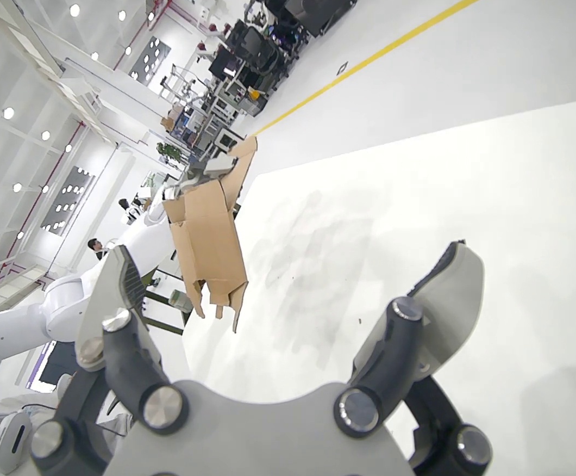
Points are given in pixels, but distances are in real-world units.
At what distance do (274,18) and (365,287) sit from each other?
3369mm

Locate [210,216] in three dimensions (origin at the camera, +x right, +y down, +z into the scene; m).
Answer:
(-0.090, -0.028, 0.305)

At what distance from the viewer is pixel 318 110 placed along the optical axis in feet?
6.672

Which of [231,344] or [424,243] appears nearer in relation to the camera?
[424,243]

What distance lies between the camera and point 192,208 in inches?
12.63

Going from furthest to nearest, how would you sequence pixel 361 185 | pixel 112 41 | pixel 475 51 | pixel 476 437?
1. pixel 112 41
2. pixel 475 51
3. pixel 361 185
4. pixel 476 437

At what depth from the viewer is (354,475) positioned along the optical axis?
2.02 inches

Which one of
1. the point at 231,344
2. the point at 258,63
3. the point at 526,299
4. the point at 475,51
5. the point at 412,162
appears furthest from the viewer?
the point at 258,63

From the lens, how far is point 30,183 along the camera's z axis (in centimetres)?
395.6

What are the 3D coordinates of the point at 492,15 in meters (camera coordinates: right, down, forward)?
(0.941, -1.012, 1.053)

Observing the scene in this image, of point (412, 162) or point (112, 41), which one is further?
point (112, 41)

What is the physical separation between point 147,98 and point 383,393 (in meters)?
4.770

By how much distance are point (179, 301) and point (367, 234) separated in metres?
0.958

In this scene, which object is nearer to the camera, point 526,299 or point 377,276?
point 526,299

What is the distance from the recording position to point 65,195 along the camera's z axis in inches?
170.92

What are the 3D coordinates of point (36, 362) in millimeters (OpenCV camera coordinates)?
(-3516, 1760, 3350)

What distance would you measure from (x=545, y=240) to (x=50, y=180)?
5.998m

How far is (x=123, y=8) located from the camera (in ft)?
12.473

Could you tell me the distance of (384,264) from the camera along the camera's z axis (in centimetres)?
32.7

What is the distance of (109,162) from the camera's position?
14.923ft

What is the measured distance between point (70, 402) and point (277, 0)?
326.0cm

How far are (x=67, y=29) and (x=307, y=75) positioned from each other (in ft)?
11.687

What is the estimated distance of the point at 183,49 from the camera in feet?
14.638
